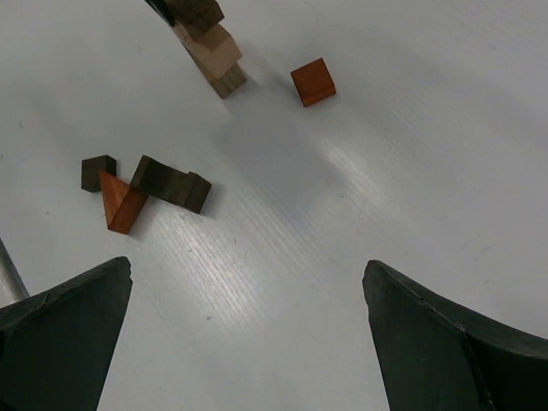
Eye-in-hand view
To grab the darker block at (103, 163) from the side while staying clear of the reddish-brown cube at (312, 80), approach from its left or right side, camera's view?
Answer:
left
If I flick the darker block at (103, 163) sideways toward whichever left-or-right border of the image is closest, does it go right or left?
Answer:
left
